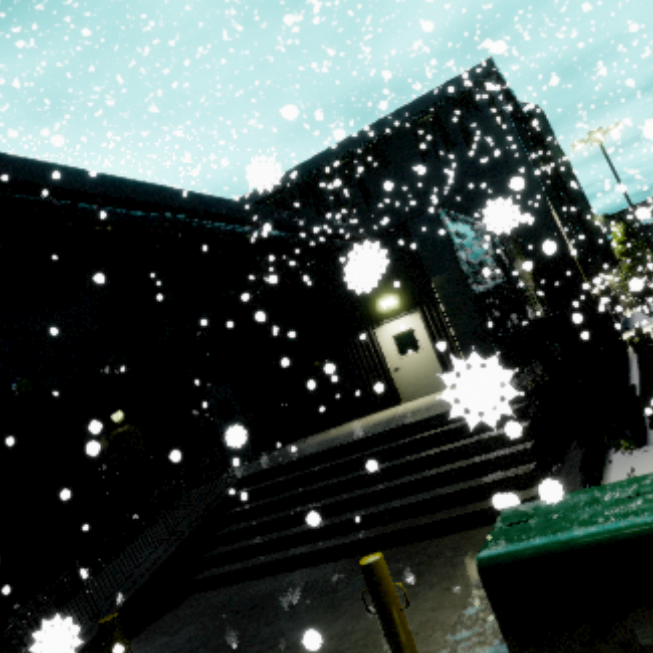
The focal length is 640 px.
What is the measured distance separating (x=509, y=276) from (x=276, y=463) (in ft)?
48.2

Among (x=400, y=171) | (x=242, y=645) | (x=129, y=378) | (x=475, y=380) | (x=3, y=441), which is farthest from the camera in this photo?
(x=400, y=171)

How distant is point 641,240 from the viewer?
66190mm

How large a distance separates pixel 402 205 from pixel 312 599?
2931cm

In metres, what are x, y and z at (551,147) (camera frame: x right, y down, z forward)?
(15.04, -12.23, 43.24)

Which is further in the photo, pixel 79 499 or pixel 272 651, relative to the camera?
pixel 79 499

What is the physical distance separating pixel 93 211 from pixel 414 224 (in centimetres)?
919

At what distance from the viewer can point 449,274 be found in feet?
61.8

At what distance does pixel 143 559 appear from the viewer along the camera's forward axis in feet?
40.8

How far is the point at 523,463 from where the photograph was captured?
10669mm

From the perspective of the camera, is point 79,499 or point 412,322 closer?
point 79,499

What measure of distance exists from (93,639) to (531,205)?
95.0ft

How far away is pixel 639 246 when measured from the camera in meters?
66.5

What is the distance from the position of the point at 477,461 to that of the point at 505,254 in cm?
1707

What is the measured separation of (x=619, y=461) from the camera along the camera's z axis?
1133cm

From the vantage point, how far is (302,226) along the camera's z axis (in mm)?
29232

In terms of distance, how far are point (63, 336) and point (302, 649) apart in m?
11.1

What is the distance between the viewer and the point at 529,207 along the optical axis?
3306cm

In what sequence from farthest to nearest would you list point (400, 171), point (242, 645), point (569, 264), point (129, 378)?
point (400, 171) → point (569, 264) → point (129, 378) → point (242, 645)

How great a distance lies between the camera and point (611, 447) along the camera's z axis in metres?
12.5

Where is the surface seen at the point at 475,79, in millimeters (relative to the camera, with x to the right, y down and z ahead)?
(7728, -13048, 33004)

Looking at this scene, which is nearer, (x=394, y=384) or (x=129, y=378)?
(x=129, y=378)

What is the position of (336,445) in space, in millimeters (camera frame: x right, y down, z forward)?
(176, 2425, 13983)
